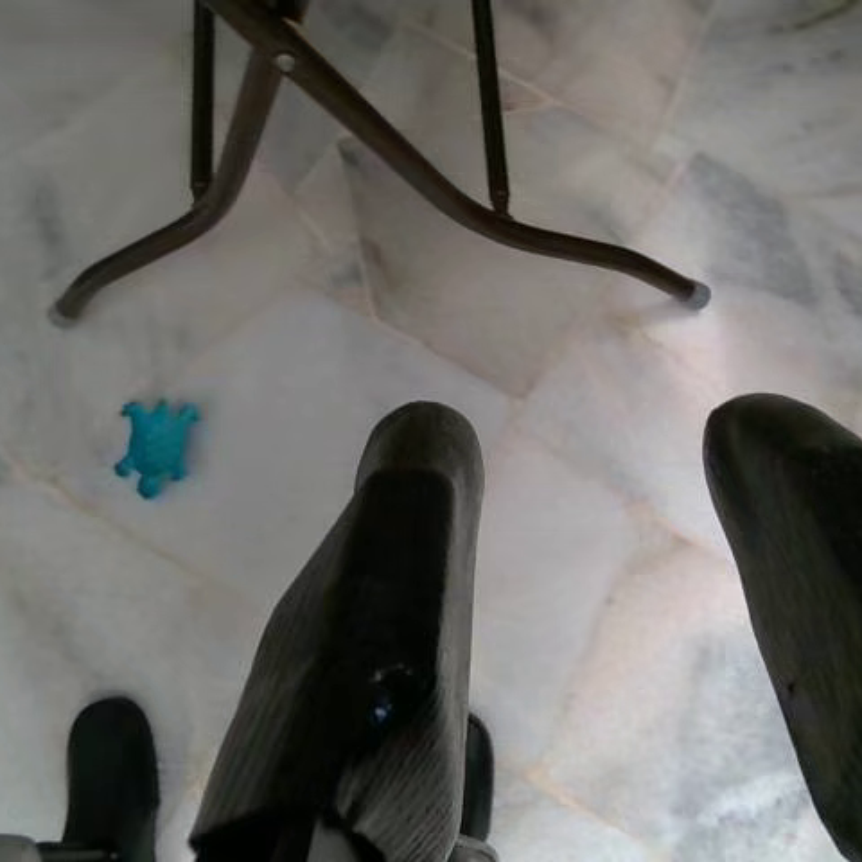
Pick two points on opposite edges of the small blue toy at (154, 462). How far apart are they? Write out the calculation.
Physical size ≈ 9.2 cm
Endpoints: (151, 499), (161, 400)
Size in the image = √((161 - 151)² + (499 - 400)²) = 100 px
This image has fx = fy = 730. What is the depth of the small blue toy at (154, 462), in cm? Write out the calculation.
Distance from the camera = focal length × physical size / size in the image = 730 × 9.2 / 100 = 67.2 cm
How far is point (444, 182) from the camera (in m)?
0.533
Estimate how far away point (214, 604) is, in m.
0.646
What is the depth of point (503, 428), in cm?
69.3
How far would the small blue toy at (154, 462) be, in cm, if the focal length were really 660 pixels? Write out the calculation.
Distance from the camera = focal length × physical size / size in the image = 660 × 9.2 / 100 = 60.7 cm
